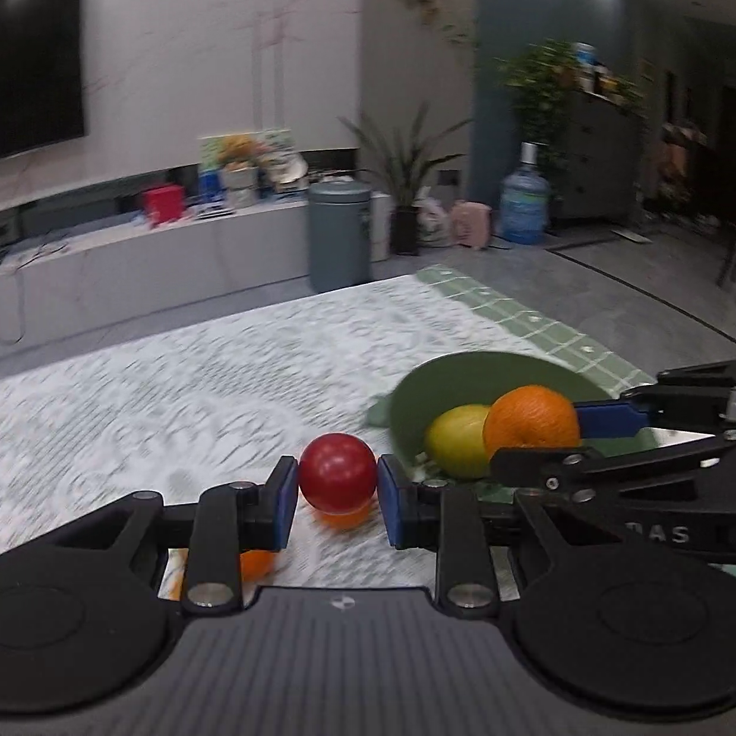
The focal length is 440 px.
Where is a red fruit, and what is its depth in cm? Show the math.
Location: (338, 466)
Edges: (338, 433), (338, 514)
Apparent size = 514 - 433 = 81 px
Actual size ~ 2.9 cm
Distance = focal length * actual size / apparent size = 440 * 2.9 / 81 = 15.8 cm
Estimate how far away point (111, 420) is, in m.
0.415
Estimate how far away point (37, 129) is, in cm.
113.6
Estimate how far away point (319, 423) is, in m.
0.419
